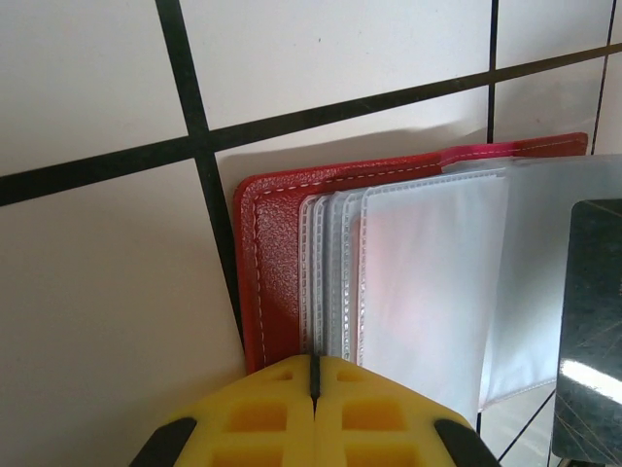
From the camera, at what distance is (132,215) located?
65 mm

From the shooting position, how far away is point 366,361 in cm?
9.4

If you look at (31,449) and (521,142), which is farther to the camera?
(521,142)

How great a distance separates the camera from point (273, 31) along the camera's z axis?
2.88 inches

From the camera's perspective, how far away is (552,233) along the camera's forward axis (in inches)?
4.74

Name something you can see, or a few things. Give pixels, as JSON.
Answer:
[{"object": "card", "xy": [593, 332]}]

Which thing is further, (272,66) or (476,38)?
(476,38)

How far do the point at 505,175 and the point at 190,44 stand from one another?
0.274ft

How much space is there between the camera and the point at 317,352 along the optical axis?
0.091 meters

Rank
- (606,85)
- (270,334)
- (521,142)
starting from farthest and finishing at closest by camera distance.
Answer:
(606,85) > (521,142) > (270,334)

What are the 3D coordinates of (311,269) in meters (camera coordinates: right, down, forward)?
(0.001, 0.007, 0.085)

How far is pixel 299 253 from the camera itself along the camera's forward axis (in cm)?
8.4

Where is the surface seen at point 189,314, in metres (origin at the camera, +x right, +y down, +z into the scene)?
(-0.024, 0.016, 0.076)

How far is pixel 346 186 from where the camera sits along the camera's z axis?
0.296ft

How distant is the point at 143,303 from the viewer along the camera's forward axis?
70 mm

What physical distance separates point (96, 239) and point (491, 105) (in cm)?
12.1

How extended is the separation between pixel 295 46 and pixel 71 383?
0.245 ft

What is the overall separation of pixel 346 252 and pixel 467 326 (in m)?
0.053
